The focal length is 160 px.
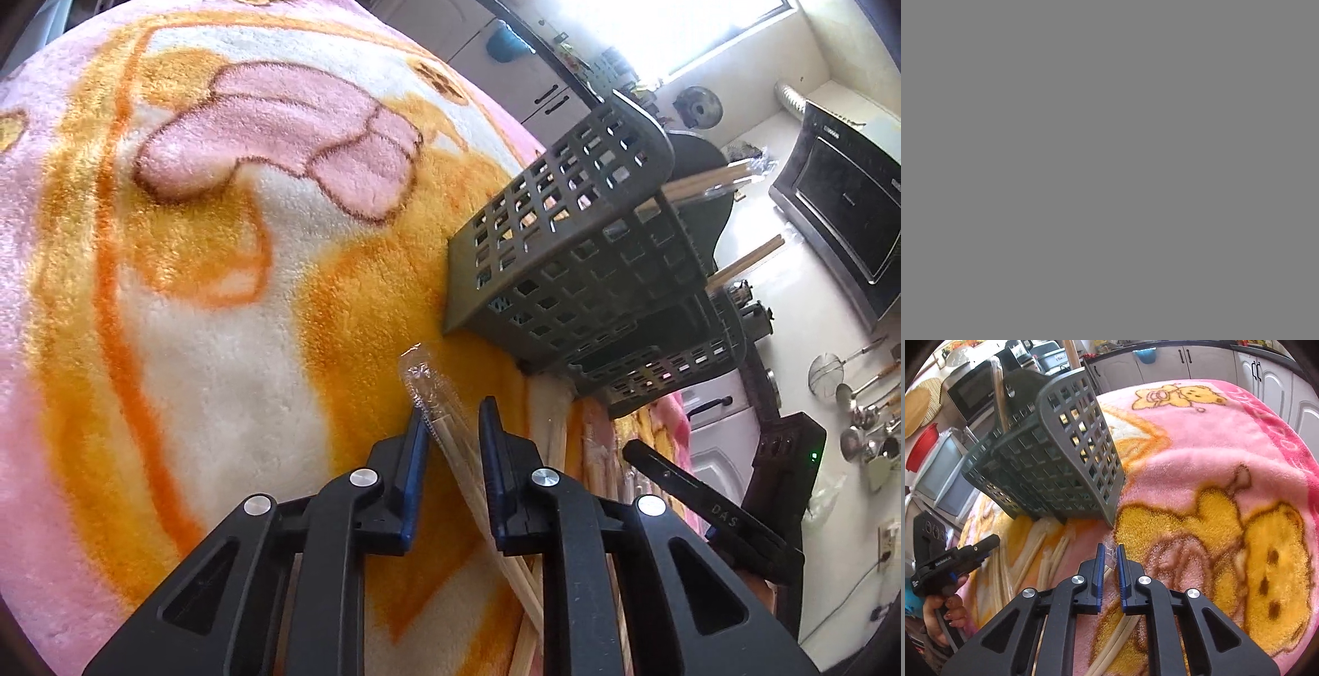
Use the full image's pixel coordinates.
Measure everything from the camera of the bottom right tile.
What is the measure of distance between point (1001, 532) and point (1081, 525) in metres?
0.158

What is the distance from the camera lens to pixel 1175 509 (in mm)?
130

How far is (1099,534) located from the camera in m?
0.144

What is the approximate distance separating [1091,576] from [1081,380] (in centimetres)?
13.3

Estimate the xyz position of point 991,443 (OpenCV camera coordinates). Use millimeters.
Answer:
(-169, -95, 163)

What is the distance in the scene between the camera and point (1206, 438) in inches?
6.31

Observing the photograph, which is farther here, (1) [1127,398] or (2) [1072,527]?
(1) [1127,398]

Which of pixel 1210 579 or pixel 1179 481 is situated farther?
pixel 1179 481

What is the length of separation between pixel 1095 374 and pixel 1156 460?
1.494 metres

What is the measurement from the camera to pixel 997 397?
0.331ft

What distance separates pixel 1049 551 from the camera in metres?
0.153

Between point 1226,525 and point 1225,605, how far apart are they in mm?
64

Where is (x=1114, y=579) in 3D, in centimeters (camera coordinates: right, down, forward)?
(0.4, 5.5, 11.7)

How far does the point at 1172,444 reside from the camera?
0.174 meters

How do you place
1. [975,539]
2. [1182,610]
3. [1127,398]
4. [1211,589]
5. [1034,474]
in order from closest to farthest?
[1182,610], [1211,589], [1034,474], [975,539], [1127,398]

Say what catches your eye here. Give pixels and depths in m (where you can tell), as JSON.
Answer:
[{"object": "dark grey slotted utensil basket", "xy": [1050, 469], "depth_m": 0.098}, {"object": "red bowl", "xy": [923, 443]}, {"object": "blanket", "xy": [1215, 469], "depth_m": 0.125}]

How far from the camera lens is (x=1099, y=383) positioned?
1.138 meters

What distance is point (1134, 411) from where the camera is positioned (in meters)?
0.262
